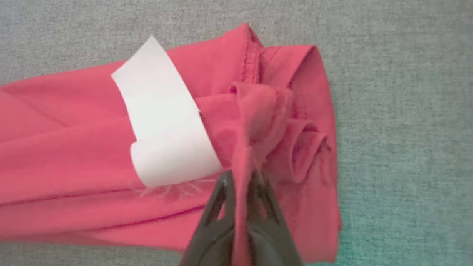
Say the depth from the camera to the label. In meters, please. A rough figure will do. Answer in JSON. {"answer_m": 0.12}
